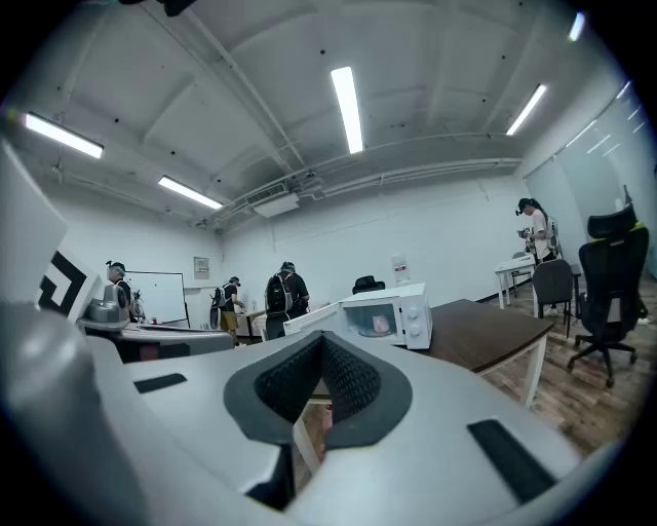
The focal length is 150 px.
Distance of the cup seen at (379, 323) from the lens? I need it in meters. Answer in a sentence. It's roughly 0.76 meters from the lens.
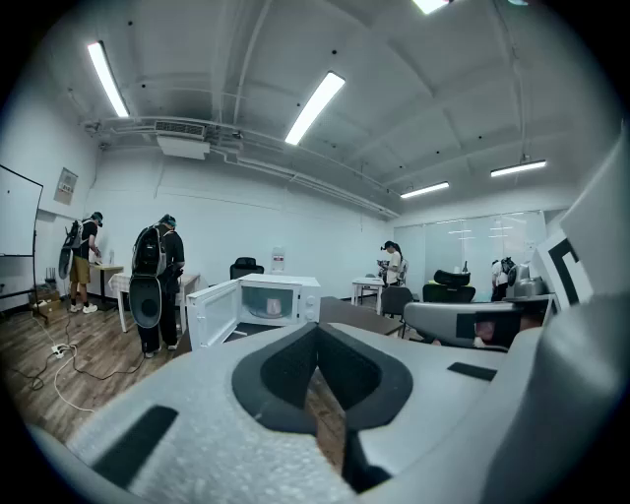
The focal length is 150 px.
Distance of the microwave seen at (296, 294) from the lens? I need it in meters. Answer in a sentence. It's roughly 0.75 meters from the lens.
